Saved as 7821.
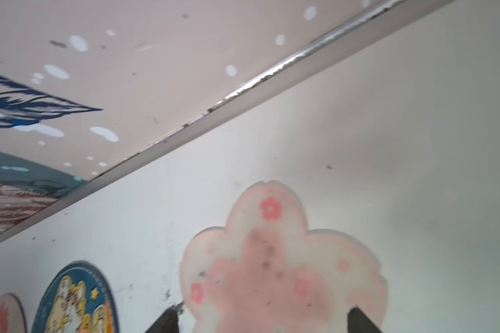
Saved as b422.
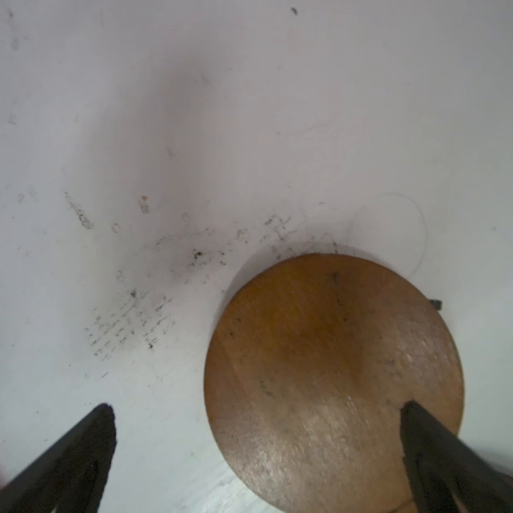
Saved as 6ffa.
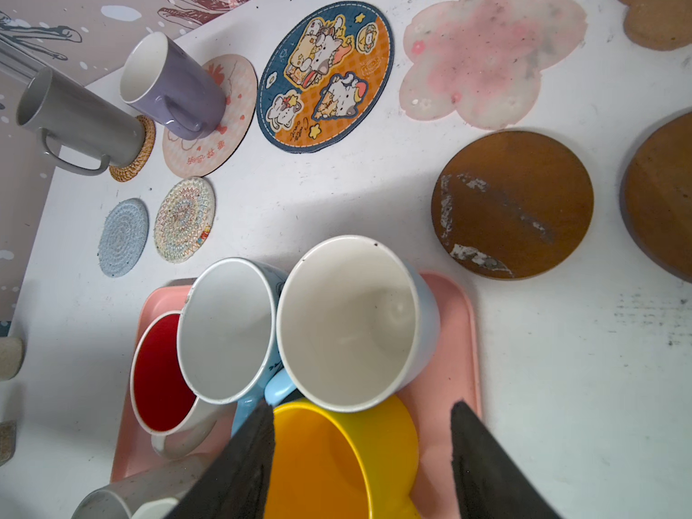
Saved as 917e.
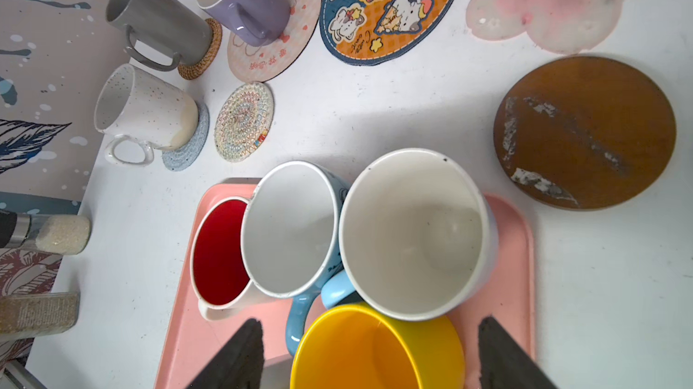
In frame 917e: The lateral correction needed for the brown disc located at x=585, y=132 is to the right.
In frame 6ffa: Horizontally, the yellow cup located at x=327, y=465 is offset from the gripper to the left.
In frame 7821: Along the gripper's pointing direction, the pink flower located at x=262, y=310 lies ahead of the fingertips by 1.8 inches.
